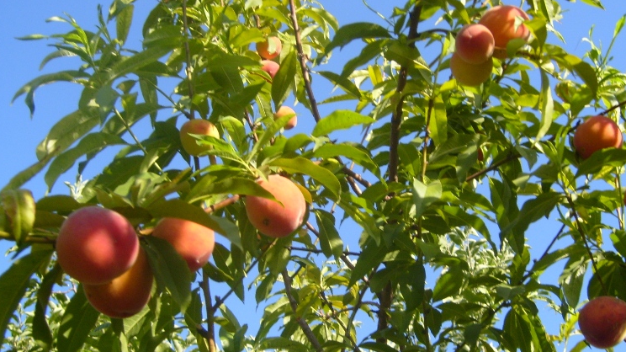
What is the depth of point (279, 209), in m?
0.796
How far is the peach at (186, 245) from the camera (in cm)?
82.0
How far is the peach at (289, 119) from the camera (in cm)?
208.0
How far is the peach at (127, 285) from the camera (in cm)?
76.0
